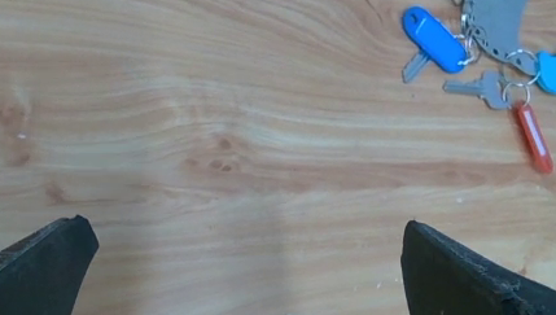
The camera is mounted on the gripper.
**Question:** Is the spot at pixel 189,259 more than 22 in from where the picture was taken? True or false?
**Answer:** false

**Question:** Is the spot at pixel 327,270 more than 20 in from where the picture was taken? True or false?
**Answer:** false

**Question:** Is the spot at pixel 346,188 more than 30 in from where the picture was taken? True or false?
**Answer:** false

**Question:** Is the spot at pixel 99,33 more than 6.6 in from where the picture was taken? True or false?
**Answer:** true

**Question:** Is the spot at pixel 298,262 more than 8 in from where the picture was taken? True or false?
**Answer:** true

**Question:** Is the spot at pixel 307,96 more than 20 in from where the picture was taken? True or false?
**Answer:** false

